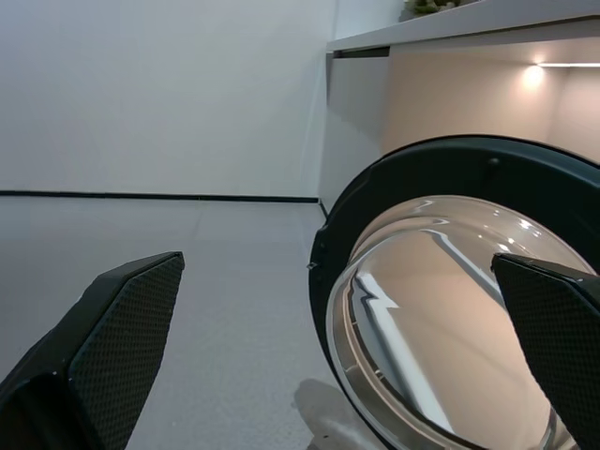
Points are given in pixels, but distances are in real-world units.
Straight-line distance, the spot at pixel x=132, y=421 to the spot at pixel x=487, y=119: 102.9 cm.
Straight-line distance, the spot at pixel x=309, y=208 to the spot at pixel x=286, y=412: 100.7 cm.
Straight-line distance, the spot at pixel x=21, y=221 to the spot at pixel x=305, y=424: 125.4 cm.
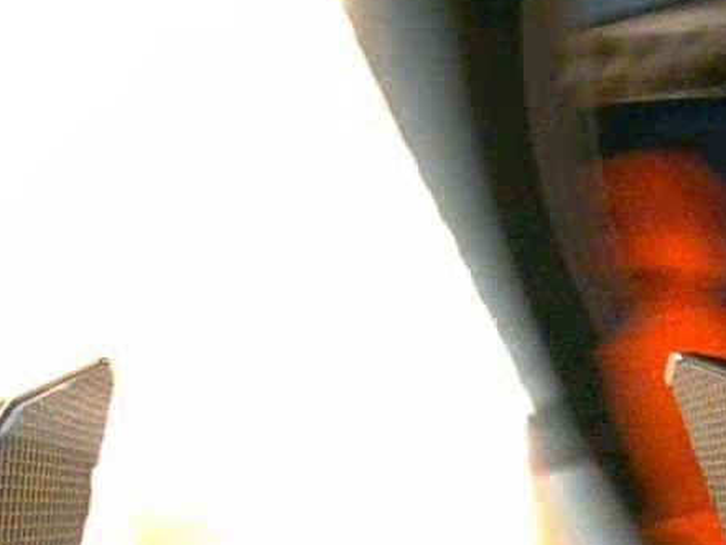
Straight-line distance, the spot at pixel x=428, y=106 to the spot at pixel x=142, y=397: 10.0 cm.
Straight-line distance, the spot at pixel x=525, y=153 to the spot at pixel x=504, y=226: 2.0 cm.
Straight-line distance, the spot at pixel x=708, y=382 to the spot at pixel x=74, y=315: 13.6 cm.
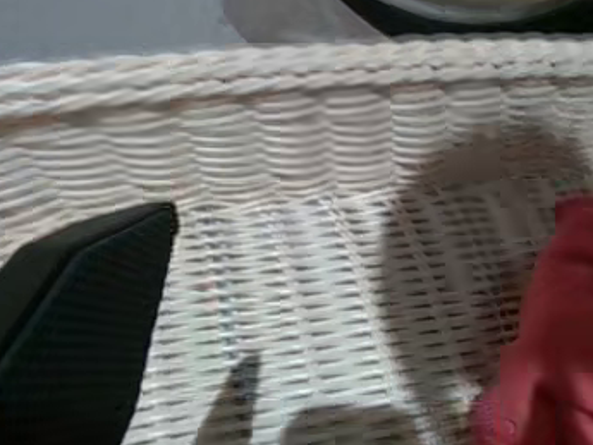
Straight-line distance, the spot at pixel x=71, y=377 to the spot at pixel x=502, y=306: 16.1 cm.
Straight-line distance, the spot at pixel x=43, y=272 to the spot at pixel x=105, y=341: 1.3 cm.
Straight-line distance, the spot at pixel x=171, y=399 to the spot at pixel x=100, y=442: 11.2 cm.
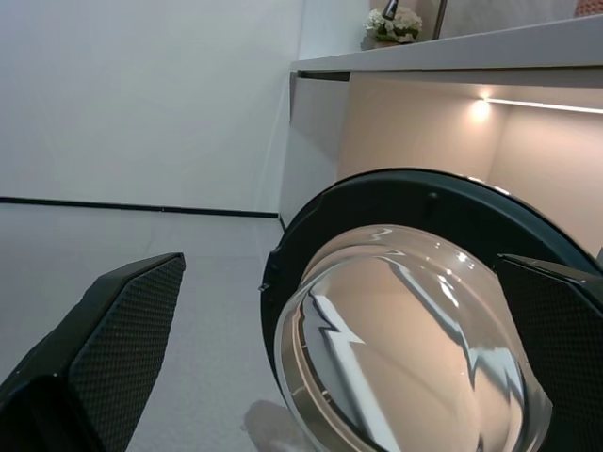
Straight-line distance, the spot at pixel x=492, y=164 to the spot at pixel x=461, y=64: 67.3 cm.
Straight-line distance, the spot at pixel x=195, y=127 to the spot at pixel x=235, y=263: 57.1 cm.
Straight-line distance, the spot at pixel x=37, y=339 to the spot at pixel x=535, y=339: 100.0 cm.
